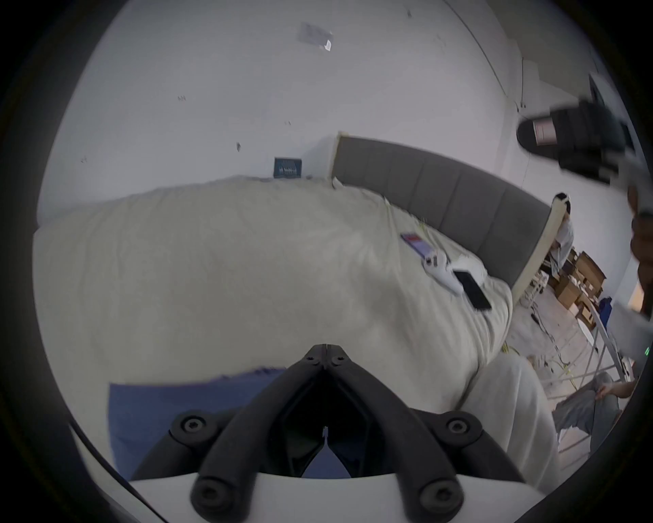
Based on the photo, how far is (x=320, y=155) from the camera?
3.721 ft

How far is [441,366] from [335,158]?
3.828ft

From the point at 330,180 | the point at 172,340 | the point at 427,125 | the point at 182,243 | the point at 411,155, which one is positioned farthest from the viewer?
the point at 427,125

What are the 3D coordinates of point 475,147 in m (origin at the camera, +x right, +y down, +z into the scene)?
(1.454, -1.124, 1.298)

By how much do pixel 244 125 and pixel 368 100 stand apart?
2.861 ft

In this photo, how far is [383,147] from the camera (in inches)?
30.05

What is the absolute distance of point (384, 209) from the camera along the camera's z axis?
732 mm

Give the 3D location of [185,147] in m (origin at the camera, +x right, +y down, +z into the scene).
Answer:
(-0.729, -0.589, 0.699)

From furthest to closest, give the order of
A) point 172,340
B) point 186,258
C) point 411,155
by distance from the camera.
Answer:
1. point 411,155
2. point 186,258
3. point 172,340

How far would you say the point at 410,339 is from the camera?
0.28 meters

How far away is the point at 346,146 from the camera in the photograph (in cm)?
98.3

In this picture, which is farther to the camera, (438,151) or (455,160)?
(438,151)

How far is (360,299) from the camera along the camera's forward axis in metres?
0.33

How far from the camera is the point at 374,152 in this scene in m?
0.82

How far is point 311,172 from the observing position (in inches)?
46.38

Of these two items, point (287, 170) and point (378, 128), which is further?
point (378, 128)

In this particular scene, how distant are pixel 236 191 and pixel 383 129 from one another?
122.4 cm

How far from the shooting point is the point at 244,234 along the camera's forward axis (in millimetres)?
425

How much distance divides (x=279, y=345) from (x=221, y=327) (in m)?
0.09

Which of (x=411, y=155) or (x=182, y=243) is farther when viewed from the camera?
(x=411, y=155)

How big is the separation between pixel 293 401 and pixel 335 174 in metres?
1.19

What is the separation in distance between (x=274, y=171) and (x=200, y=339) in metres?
1.07

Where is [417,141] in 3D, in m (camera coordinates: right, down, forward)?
(0.849, -1.134, 1.456)
